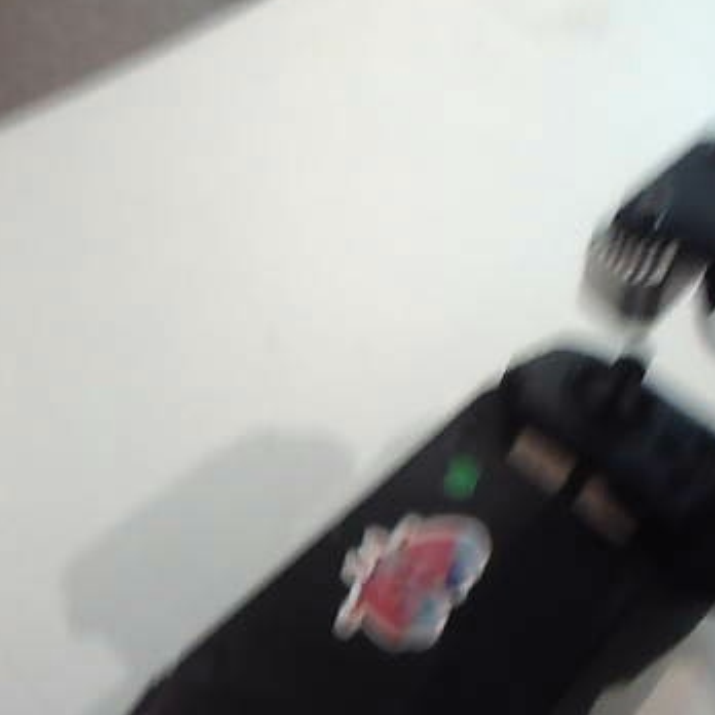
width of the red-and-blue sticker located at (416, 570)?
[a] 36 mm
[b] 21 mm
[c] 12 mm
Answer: a
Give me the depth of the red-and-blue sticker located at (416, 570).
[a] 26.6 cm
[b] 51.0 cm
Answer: a
